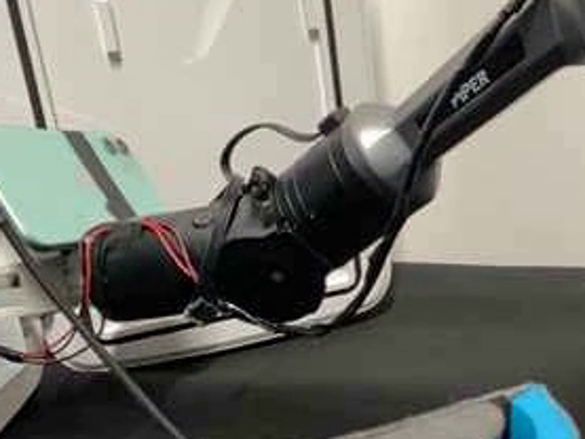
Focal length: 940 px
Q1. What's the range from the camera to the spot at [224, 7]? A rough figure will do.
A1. 68 centimeters.

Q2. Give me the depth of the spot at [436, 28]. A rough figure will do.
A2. 78 centimeters.

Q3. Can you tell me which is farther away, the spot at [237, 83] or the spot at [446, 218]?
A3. The spot at [446, 218].

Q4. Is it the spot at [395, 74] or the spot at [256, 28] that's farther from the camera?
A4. The spot at [395, 74].

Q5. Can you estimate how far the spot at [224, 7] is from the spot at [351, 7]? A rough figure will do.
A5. 9 centimeters.

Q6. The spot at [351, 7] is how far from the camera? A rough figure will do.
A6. 70 centimeters.

